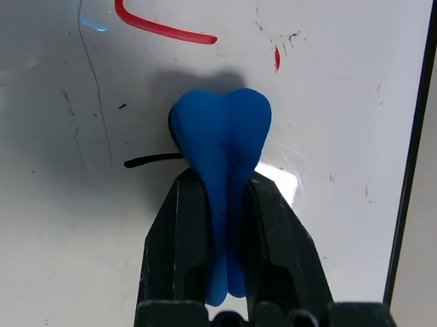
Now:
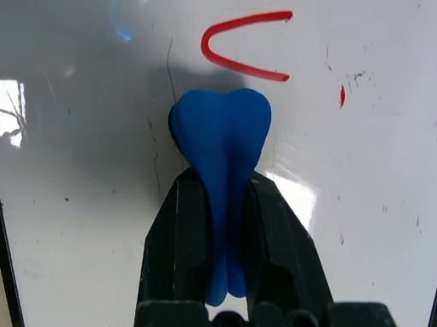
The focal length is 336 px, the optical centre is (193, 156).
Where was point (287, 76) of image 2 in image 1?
[215, 38]
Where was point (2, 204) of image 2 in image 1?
out of view
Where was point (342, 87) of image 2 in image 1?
[276, 49]
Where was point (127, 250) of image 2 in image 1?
[56, 236]
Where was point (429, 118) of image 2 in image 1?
[371, 79]
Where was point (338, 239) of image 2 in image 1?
hidden
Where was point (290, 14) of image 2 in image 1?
out of view
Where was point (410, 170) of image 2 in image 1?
[355, 135]
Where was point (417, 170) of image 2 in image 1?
[362, 135]
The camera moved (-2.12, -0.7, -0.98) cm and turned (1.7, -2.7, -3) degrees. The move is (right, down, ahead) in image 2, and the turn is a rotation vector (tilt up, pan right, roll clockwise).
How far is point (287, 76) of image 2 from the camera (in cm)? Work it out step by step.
Match in image 1: (215, 38)
Lens distortion: small
With the camera's turn undone = (215, 38) rotated by (-1.7, 2.7, 3) degrees = (237, 50)
Shift in x = 237 − 287 = -50 px
Pixels from centre = 237 − 193 = 44 px
Depth = (focal length × move right − pixels from centre × move ahead) ÷ shift = (336 × (-2.12) − 44 × (-0.98)) ÷ (-50) = (-712.32 − (-43.12)) ÷ (-50) = -669.2 ÷ (-50) = 13.4 cm
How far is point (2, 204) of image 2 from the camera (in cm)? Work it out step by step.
Match in image 1: out of view, so can't triangulate
Estimated depth ≈ 13.1 cm
